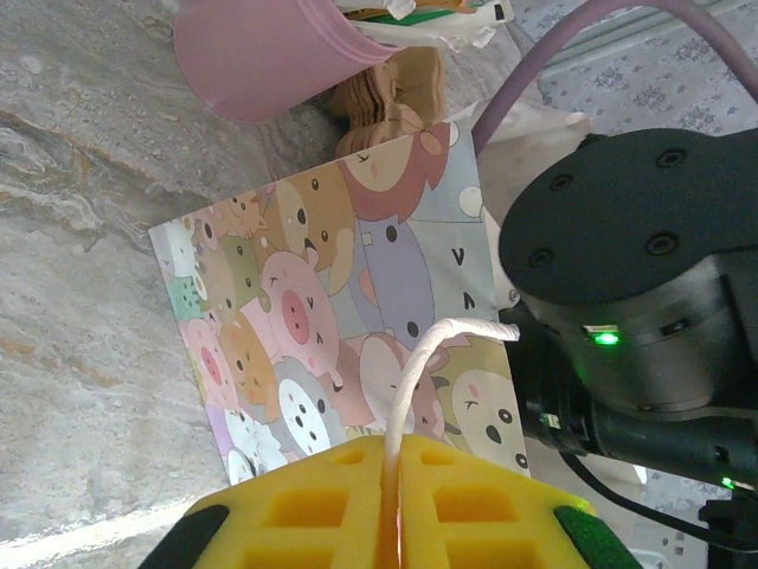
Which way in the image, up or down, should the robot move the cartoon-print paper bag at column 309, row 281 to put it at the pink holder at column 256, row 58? up
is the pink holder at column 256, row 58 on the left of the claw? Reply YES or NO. YES
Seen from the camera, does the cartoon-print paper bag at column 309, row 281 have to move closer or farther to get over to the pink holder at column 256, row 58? farther
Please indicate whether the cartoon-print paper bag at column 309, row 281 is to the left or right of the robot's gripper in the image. left
